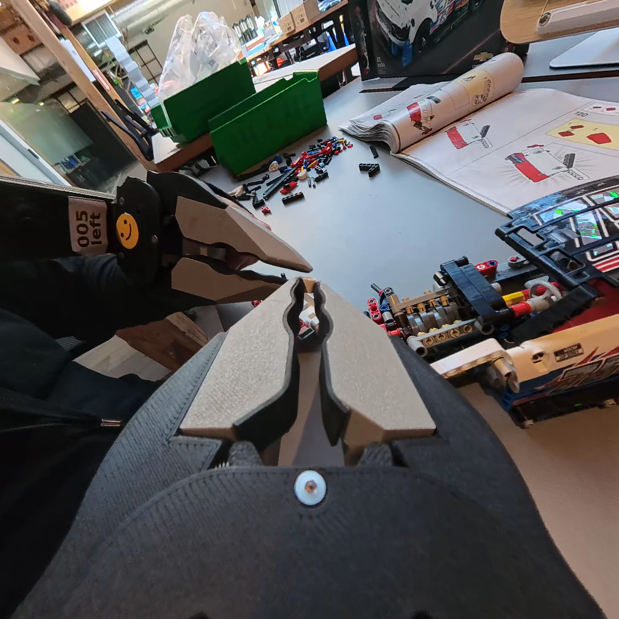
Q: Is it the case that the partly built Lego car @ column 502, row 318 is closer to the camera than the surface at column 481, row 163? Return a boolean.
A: True
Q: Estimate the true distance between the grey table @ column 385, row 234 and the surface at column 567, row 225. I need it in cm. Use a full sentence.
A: The straight-line distance between the grey table @ column 385, row 234 and the surface at column 567, row 225 is 17.5 cm.
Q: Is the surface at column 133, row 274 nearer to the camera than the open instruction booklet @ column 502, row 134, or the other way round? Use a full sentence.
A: Between the open instruction booklet @ column 502, row 134 and the surface at column 133, row 274, the one more in the foreground is the surface at column 133, row 274.
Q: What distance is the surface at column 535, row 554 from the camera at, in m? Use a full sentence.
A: Looking through the camera, the surface at column 535, row 554 is about 0.045 m away.
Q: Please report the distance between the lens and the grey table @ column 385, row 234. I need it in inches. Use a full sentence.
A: The camera sees the grey table @ column 385, row 234 at a depth of 11.9 in.
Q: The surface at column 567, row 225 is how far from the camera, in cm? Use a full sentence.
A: The surface at column 567, row 225 sits 14.0 cm from the camera.
